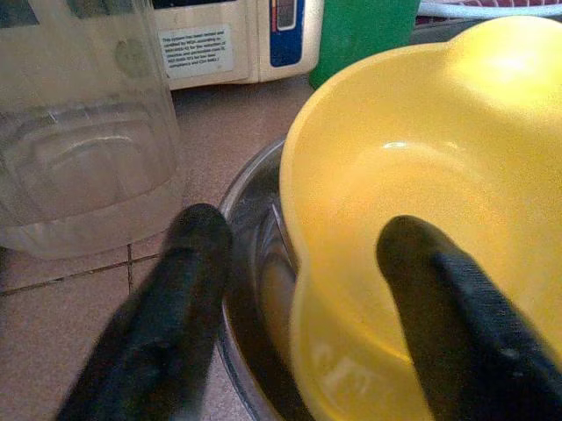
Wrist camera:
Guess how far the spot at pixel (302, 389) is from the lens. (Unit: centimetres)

8.9cm.

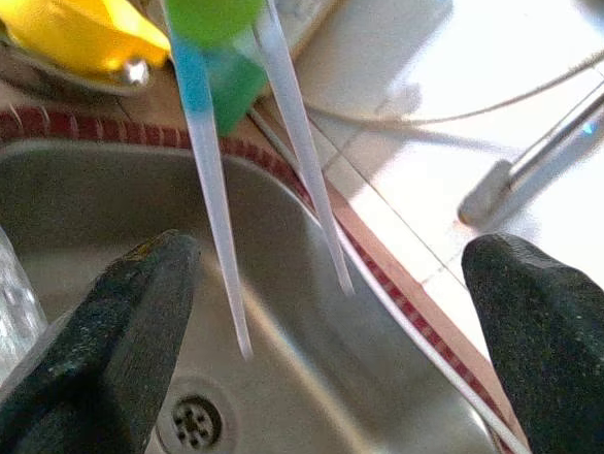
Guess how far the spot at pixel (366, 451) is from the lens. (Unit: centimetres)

43.5cm.

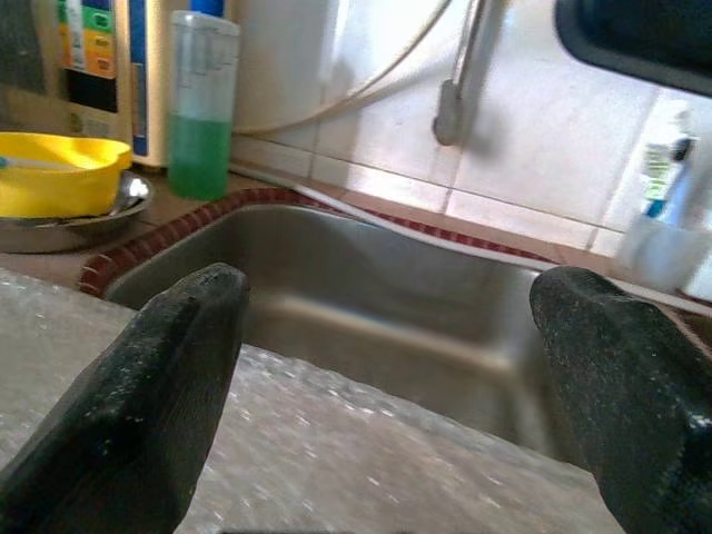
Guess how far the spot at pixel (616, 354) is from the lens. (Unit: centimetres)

7.0cm.

